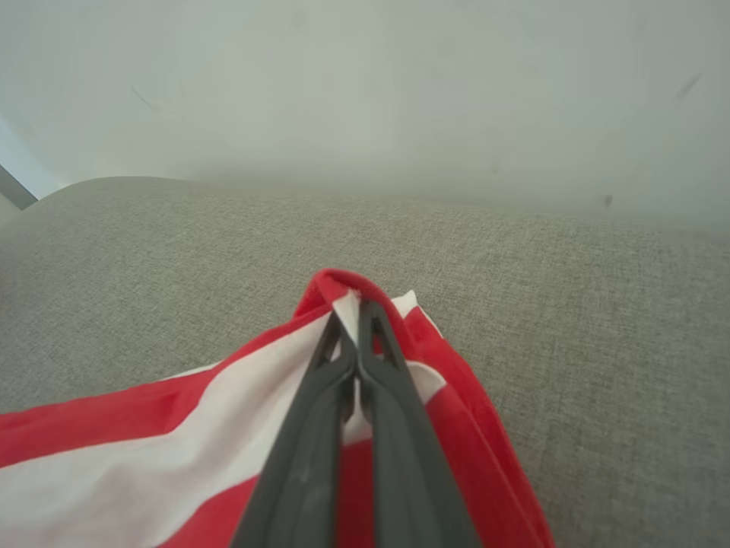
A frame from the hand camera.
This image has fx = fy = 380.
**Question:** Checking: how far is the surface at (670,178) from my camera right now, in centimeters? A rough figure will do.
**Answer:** 24 cm

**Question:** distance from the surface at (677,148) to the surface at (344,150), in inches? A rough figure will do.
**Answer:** 10 in

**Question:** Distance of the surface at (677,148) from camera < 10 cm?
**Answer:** no

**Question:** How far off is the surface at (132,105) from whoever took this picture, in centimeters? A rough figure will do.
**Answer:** 43 cm

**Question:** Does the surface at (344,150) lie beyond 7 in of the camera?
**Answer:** yes

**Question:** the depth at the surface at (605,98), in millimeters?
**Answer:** 221 mm

